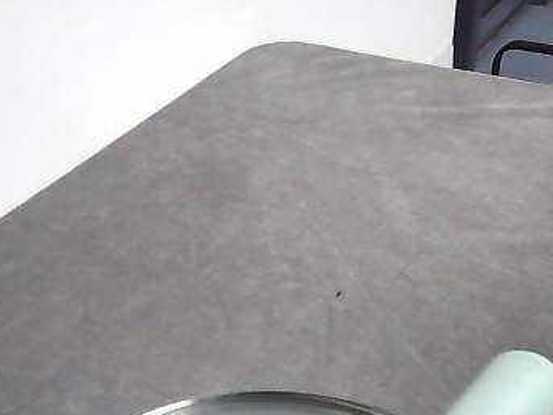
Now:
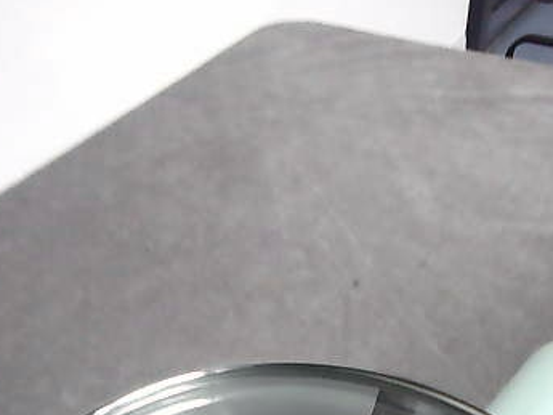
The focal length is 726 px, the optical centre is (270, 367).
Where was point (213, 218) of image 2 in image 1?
[205, 235]
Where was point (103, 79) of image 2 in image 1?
[98, 105]
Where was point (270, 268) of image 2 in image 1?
[258, 281]
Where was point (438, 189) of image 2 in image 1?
[416, 203]
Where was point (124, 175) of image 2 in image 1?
[120, 196]
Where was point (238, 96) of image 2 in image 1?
[227, 117]
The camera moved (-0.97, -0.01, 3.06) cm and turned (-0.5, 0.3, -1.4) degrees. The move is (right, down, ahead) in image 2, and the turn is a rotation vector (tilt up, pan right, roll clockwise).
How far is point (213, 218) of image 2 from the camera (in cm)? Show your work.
Same point in image 1: (205, 235)
Lens distortion: small
With the camera's turn undone = (205, 235) rotated by (0.5, -0.3, 1.4) degrees = (204, 227)
Disparity in x = 204 - 213 = -9 px, too small to triangulate
Depth by eye ≈ 52.6 cm
